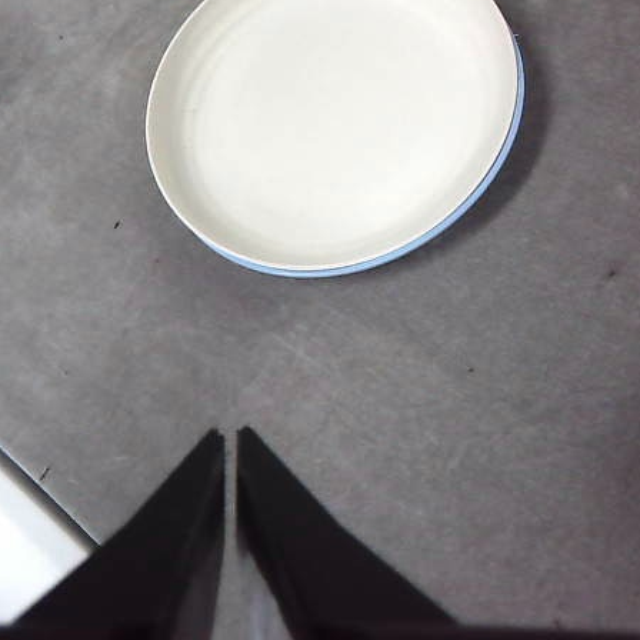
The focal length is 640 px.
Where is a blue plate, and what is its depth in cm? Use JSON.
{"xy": [513, 126], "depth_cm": 31.0}
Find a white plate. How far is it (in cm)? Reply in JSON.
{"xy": [335, 105], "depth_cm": 37.9}
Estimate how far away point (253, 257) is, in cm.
34.7
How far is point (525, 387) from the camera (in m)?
0.295
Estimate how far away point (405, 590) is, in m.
0.072
